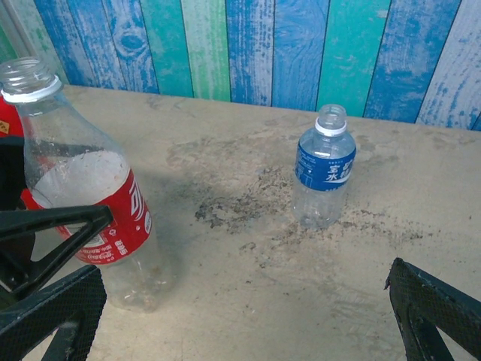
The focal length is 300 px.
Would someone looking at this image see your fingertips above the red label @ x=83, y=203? no
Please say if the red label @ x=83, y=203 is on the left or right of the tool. left
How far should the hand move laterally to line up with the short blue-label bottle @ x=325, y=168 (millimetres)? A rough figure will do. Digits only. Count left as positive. -85
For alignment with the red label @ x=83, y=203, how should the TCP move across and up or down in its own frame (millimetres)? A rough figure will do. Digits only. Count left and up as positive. [111, -35]
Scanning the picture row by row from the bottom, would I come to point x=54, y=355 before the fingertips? yes
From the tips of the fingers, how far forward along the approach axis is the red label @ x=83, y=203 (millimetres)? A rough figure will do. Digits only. 99
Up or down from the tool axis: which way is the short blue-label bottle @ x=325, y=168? down
